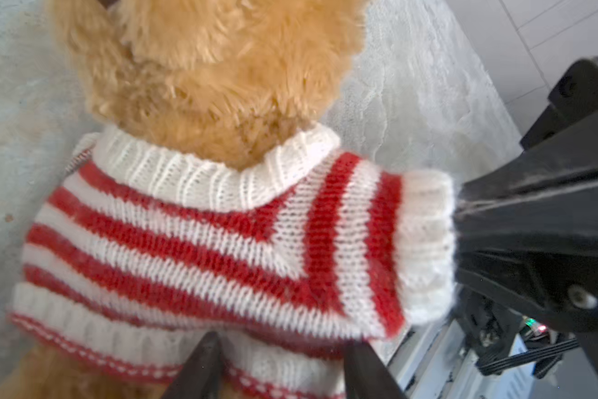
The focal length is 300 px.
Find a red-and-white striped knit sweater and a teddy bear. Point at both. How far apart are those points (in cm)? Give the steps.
Red-and-white striped knit sweater: pixel (297, 254), depth ≈ 8.4 cm
Teddy bear: pixel (215, 220), depth ≈ 9.1 cm
Difference in the image plane ≈ 2.5 cm
Depth difference = 9.1 - 8.4 = 0.7 cm
Total distance = √(difference in the image plane² + depth difference²) = √(2.5² + 0.7²) = 2.6 cm
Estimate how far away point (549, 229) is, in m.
0.081
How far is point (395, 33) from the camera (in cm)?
39.4
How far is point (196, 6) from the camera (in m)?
0.086
